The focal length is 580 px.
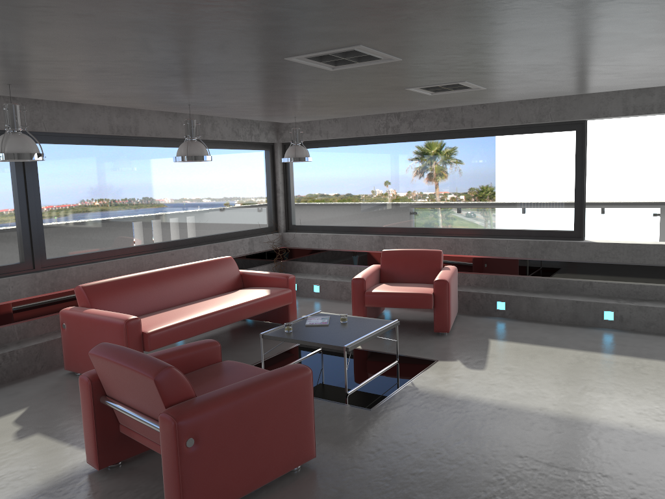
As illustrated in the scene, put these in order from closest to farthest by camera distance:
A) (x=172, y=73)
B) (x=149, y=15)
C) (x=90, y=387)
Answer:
(x=149, y=15)
(x=90, y=387)
(x=172, y=73)

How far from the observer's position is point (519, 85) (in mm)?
5227

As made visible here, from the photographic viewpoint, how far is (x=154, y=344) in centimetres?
537

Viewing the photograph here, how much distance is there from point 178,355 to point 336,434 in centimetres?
129

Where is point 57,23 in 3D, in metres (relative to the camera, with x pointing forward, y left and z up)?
(2.72, 1.30, 1.07)

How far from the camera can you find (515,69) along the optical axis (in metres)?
4.37

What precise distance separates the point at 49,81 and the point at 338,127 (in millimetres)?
5159

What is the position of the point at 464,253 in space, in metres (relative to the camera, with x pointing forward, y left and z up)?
(8.01, -1.84, -0.05)

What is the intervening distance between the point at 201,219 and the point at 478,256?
396 cm

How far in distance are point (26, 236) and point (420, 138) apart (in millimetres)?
5224

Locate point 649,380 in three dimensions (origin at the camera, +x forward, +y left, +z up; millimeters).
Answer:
(5084, -2800, -1155)

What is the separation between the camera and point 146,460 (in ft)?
12.9

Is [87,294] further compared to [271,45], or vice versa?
[87,294]

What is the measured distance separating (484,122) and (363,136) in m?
1.90

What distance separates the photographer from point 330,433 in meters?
4.26

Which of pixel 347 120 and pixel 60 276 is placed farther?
pixel 347 120

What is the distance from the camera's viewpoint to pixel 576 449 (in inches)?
153

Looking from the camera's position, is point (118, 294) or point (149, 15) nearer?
point (149, 15)

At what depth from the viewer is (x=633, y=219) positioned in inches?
355

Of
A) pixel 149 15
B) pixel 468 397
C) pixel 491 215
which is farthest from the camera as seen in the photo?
pixel 491 215

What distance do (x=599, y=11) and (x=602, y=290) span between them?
5026 millimetres

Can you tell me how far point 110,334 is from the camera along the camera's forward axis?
529 centimetres

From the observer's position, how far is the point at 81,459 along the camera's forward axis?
3.99 metres
